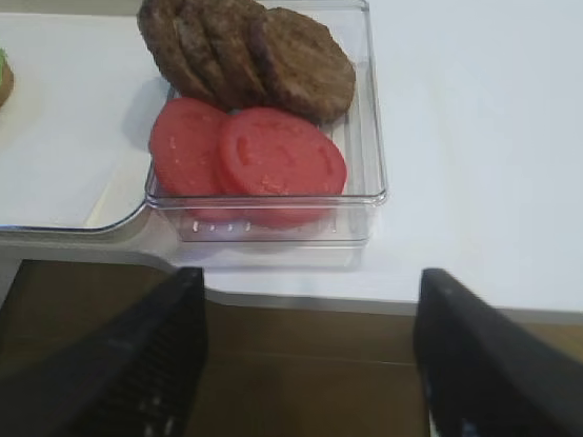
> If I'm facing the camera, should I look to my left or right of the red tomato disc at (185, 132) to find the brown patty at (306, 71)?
left
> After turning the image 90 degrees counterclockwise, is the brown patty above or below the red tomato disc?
above
